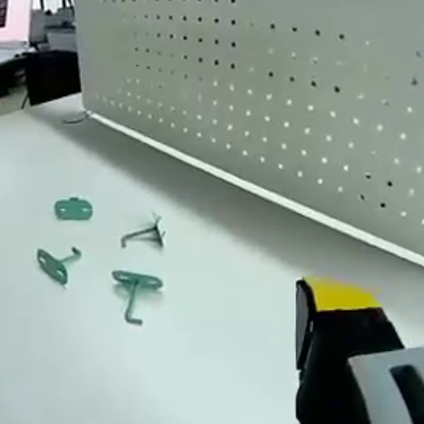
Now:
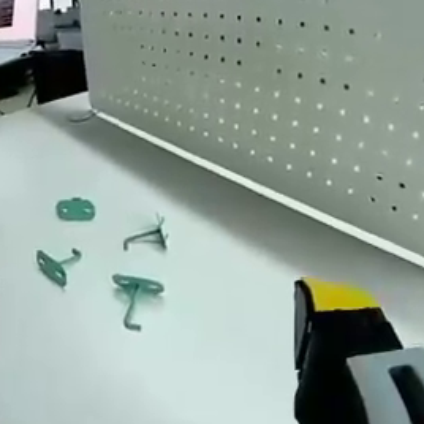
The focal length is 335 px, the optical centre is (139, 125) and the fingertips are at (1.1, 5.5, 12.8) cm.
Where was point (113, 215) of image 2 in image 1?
[110, 214]
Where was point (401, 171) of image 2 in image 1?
[389, 170]
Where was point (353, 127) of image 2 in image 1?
[343, 128]
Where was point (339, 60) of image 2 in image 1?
[330, 64]
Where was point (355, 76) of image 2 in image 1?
[345, 80]
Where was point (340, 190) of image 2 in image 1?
[331, 188]
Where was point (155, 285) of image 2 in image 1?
[154, 281]
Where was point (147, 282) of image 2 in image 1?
[147, 277]
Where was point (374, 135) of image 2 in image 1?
[363, 135]
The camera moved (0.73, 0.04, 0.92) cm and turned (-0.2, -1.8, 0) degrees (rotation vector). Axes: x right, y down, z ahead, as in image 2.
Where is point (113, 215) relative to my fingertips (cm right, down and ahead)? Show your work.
Match in image 1: (110, 214)
Lens distortion: small
Corrected for the turn = (110, 214) rotated by (0.2, 1.8, 0) degrees = (121, 213)
Shift in x = 121 − 113 = 8 px, too small to triangulate
Depth ≈ 37.0 cm
Right of the camera ≈ -3.0 cm
Down from the camera ≈ 10.3 cm
From the fingertips = (right, down, depth) − fingertips = (-3.0, 10.3, 37.0) − (1.1, 5.5, 12.8) = (-4.1, 4.8, 24.2) cm
Is that point where the fingertips would close? no
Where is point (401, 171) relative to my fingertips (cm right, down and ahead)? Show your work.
Match in image 1: (389, 170)
Lens distortion: too large to triangulate
Depth ≈ 23.7 cm
Right of the camera ≈ 24.1 cm
Down from the camera ≈ 4.3 cm
From the fingertips = (right, down, depth) − fingertips = (24.1, 4.3, 23.7) − (1.1, 5.5, 12.8) = (23.0, -1.2, 10.9) cm
Is that point where the fingertips would close? no
